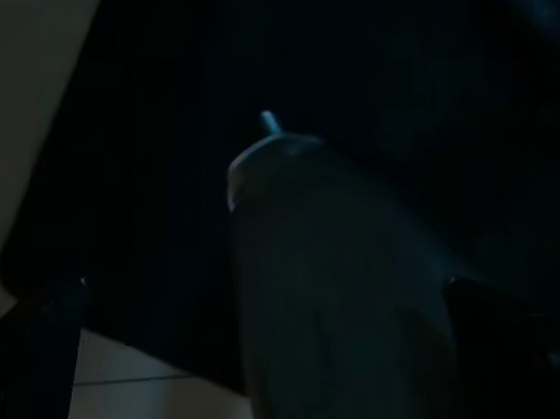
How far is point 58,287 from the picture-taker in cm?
9.9

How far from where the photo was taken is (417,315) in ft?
0.392

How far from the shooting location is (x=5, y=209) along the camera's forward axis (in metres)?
0.626

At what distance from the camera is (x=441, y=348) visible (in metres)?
0.109

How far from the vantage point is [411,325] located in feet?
0.386

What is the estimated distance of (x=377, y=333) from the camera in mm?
120

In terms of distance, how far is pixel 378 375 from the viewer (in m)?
0.113

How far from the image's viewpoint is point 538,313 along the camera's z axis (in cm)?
8.9
